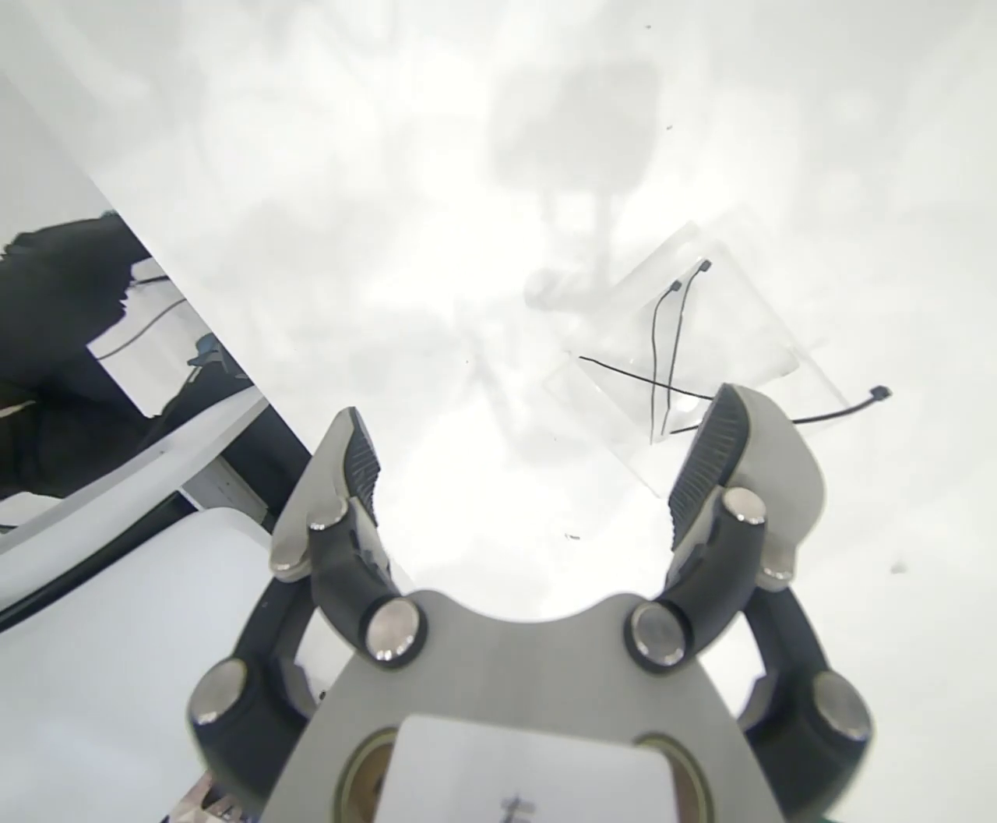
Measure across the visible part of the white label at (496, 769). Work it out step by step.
Physical span ≈ 3.5 cm
Endpoints: (389, 769), (670, 769)
Apparent span = 670 − 389 = 281 px
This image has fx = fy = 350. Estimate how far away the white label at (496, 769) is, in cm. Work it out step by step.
Distance from the camera = focal length × physical span ÷ apparent span = 350 × 3.5 ÷ 281 = 4.4 cm
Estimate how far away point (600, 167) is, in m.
0.156
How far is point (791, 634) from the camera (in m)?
0.068
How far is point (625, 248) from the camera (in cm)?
16.9
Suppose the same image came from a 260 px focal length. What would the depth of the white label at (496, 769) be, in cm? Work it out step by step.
Distance from the camera = focal length × physical span ÷ apparent span = 260 × 3.5 ÷ 281 = 3.2 cm
